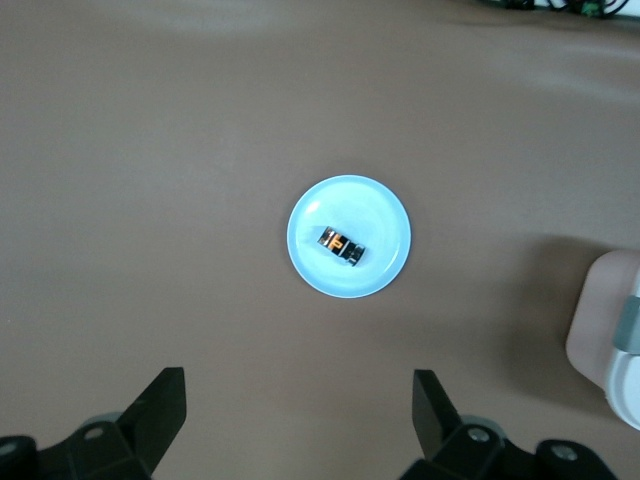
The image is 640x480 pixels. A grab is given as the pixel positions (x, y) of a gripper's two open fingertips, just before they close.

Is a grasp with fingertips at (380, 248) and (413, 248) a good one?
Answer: Yes

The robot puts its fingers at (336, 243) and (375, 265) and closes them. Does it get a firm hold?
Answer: No

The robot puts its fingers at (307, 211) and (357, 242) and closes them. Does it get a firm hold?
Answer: No

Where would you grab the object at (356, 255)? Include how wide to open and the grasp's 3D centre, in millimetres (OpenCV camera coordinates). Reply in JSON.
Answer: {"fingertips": [[332, 259], [350, 231]], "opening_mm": 51, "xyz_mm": [28, 2, 595]}

